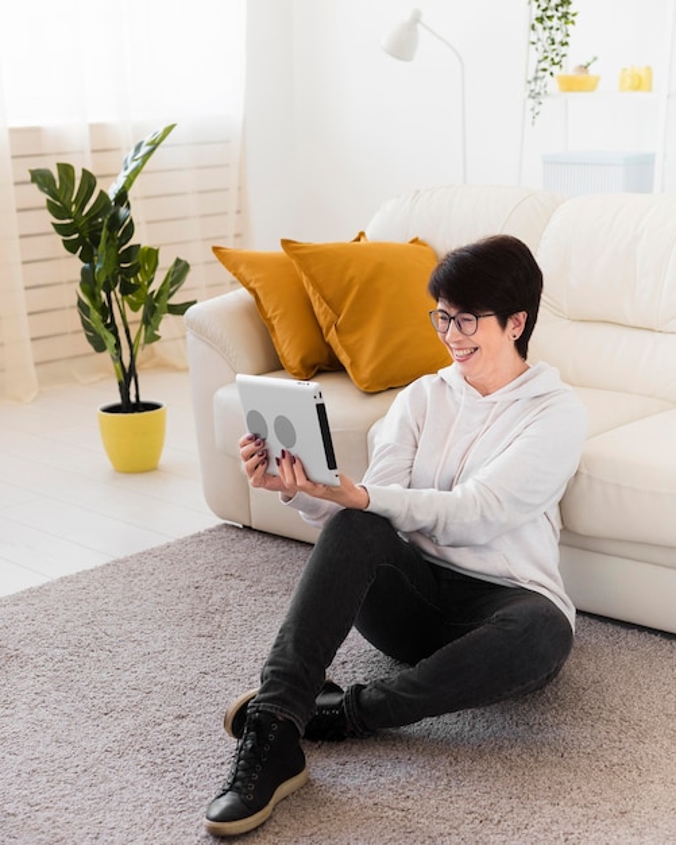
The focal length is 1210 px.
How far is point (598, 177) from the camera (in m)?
4.266
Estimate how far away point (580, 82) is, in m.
4.348
